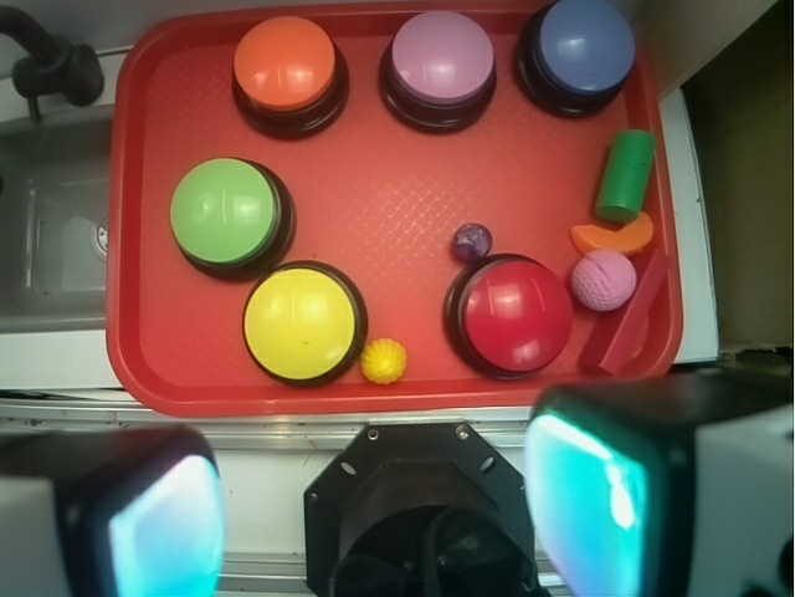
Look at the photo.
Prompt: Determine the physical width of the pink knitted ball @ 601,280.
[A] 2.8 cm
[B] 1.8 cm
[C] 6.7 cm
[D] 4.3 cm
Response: [D]

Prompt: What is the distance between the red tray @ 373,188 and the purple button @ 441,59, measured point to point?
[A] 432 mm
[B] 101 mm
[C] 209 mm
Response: [B]

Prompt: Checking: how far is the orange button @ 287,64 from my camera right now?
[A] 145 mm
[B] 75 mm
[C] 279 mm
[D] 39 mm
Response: [C]

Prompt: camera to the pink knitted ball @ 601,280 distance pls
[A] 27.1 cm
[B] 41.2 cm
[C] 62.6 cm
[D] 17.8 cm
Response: [A]

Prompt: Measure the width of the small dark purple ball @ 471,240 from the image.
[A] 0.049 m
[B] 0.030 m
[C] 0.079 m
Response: [B]

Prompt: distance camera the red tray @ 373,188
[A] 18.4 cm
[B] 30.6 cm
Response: [B]

